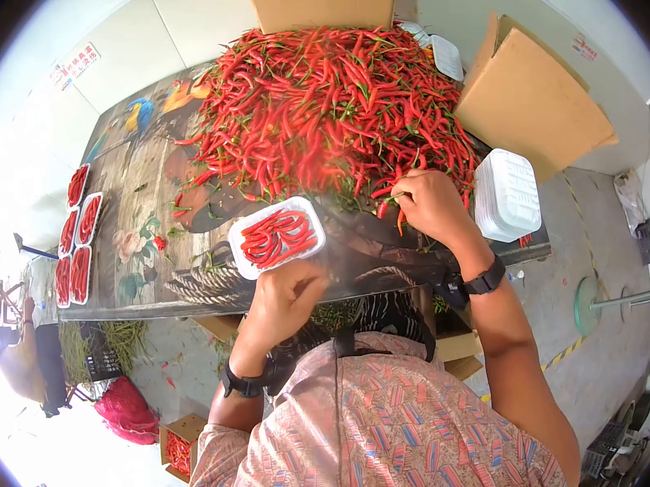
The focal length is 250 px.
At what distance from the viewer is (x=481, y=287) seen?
0.839 ft

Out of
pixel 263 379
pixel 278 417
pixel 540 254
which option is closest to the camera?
pixel 278 417

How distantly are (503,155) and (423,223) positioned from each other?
0.206m

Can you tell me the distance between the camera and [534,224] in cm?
28.7

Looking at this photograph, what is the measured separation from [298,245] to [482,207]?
1.014 feet

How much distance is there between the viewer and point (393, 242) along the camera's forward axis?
37.3 cm

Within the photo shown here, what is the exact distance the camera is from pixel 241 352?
0.859ft

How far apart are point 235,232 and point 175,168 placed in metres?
0.220

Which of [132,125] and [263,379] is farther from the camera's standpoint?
[132,125]

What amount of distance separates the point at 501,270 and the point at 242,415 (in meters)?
0.385

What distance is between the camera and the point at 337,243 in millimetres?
375

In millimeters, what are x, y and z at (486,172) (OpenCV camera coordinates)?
(264, -121, 335)

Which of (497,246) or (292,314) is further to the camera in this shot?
(497,246)

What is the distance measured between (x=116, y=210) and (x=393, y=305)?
66.5 cm

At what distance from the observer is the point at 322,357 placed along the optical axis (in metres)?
0.382

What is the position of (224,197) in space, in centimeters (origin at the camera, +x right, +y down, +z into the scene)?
(-17.1, -8.1, 40.1)

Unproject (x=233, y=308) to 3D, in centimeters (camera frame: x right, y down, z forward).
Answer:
(-14.1, 9.8, 35.4)

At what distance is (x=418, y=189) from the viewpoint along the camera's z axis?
0.907 ft

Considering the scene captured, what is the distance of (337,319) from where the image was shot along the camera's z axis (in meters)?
1.031

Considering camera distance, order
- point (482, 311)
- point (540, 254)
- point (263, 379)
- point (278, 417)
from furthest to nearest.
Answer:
1. point (540, 254)
2. point (263, 379)
3. point (482, 311)
4. point (278, 417)

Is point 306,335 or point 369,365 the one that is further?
point 306,335

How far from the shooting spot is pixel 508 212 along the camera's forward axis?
295 mm

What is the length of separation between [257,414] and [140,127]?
0.699 meters
